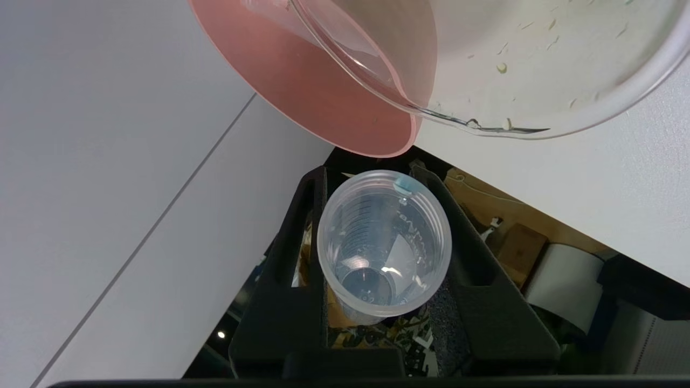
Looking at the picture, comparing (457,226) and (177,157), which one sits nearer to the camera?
(457,226)

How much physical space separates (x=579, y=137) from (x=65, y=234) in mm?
389

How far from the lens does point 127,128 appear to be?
0.28 m

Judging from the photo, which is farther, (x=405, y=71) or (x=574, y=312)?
(x=574, y=312)

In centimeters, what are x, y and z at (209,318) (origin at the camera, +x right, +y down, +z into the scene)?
(-21.6, 20.9, 56.9)

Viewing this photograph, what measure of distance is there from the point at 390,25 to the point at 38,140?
23.5cm

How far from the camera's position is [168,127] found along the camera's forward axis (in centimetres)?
31.5

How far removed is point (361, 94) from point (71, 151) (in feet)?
0.70

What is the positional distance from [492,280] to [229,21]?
0.22 meters

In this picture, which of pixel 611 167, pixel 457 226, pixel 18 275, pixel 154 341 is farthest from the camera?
pixel 154 341

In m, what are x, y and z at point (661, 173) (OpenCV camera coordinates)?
(0.199, -0.011, 0.214)

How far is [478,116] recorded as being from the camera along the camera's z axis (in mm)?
100

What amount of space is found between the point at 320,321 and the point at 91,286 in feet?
1.15

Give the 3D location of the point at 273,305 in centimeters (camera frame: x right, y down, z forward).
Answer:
(-1.4, 2.4, 7.4)

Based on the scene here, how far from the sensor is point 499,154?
30.4 cm

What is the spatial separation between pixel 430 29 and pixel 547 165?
16.6cm

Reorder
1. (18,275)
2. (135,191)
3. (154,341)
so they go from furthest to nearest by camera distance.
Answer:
(154,341) → (135,191) → (18,275)

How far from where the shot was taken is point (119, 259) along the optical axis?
1.117 ft

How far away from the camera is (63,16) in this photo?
0.665 feet

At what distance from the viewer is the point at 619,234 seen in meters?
0.30

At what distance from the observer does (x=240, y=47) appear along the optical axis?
0.24 metres

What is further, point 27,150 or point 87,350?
point 87,350

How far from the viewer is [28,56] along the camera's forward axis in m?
0.20
